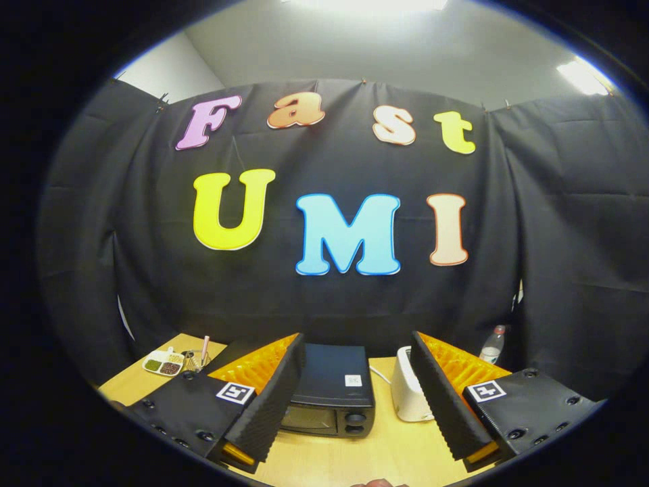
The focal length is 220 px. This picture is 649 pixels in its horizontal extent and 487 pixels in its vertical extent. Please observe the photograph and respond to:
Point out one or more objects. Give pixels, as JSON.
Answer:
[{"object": "pink stick", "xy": [203, 353]}, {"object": "white appliance", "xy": [411, 393]}, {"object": "small divided dish", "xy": [163, 363]}, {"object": "wooden table", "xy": [389, 453]}, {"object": "black toaster oven", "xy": [330, 389]}, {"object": "clear bottle", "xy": [493, 345]}]

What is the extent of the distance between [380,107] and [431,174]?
388 millimetres

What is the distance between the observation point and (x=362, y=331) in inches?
26.30

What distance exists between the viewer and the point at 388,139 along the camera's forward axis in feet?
2.227

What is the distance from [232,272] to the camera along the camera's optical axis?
0.681 metres

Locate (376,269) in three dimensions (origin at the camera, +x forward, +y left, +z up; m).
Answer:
(0.660, -0.161, -0.093)

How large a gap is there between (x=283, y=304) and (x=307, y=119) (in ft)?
2.462

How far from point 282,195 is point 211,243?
307 mm

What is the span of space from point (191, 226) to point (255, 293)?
1.195 feet

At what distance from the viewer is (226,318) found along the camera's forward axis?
2.228ft

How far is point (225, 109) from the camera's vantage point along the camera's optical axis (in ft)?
2.289

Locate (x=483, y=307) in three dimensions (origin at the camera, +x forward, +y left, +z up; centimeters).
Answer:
(64.2, -60.1, -28.9)

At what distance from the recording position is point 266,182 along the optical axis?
2.230ft

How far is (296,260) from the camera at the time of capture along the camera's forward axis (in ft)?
2.220

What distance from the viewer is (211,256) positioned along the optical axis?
26.80 inches
